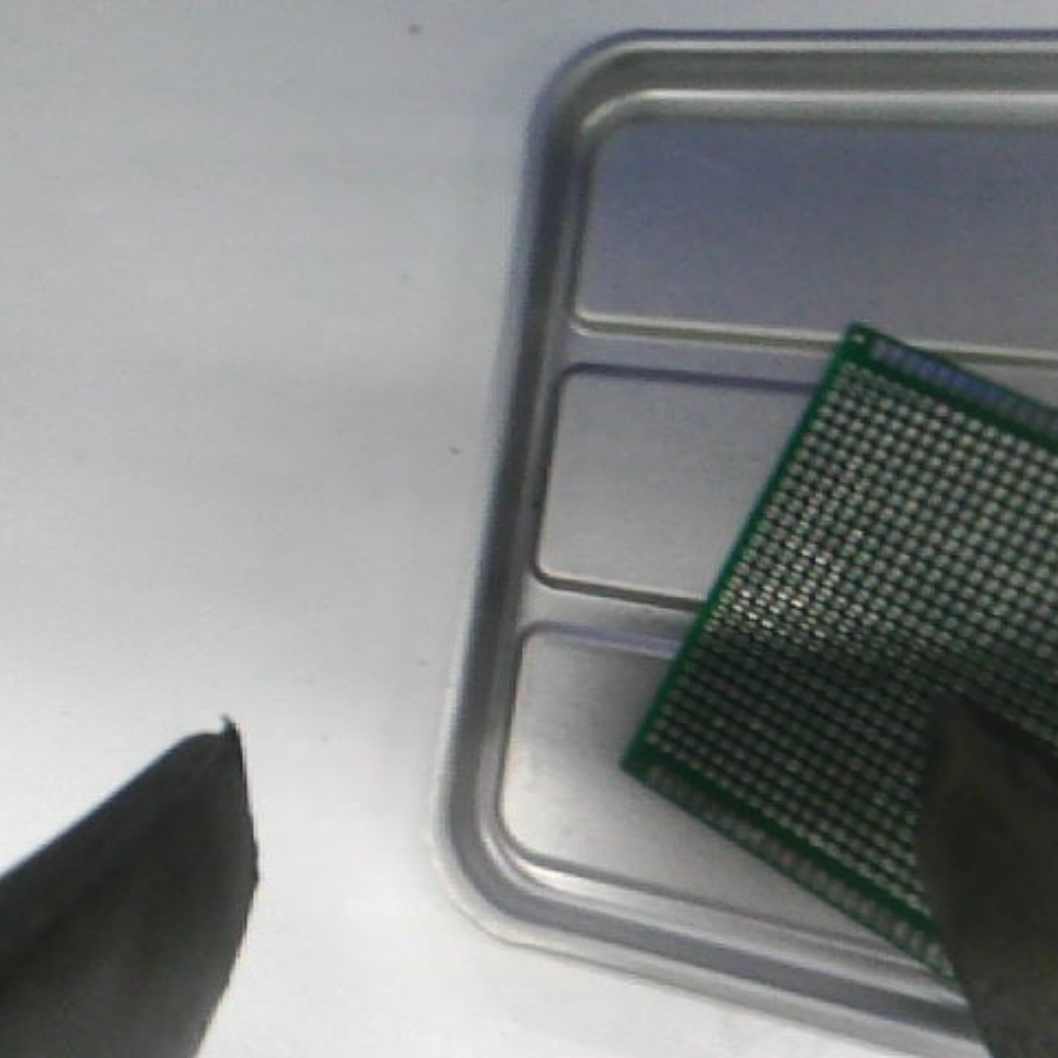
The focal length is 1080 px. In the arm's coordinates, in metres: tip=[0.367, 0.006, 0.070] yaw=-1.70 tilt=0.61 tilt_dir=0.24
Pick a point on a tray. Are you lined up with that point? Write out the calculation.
Tray: pixel (530, 463)
Spot straight below the gripper: (682, 776)
Error right in the picture: about -0.024 m
Error up in the picture: about 0.053 m
Picture right, in the arm's axes = (cos(yaw), sin(yaw)) = (cos(-1.70), sin(-1.70)) = (-0.129, -0.992)
Picture up, in the arm's axes = (-sin(yaw), cos(yaw)) = (0.992, -0.129)
Move = error right * picture right + error up * picture up = -0.024 * (-0.129, -0.992) + 0.053 * (0.992, -0.129) = (0.056, 0.017) m
Goal = tip + move = (0.367, 0.006) + (0.056, 0.017) = (0.423, 0.023) m
Distance to move = sqrt(0.056^2 + 0.017^2) = 0.059 m
Lined up (within 0.02 m)? 0.059 >= 0.02, so no
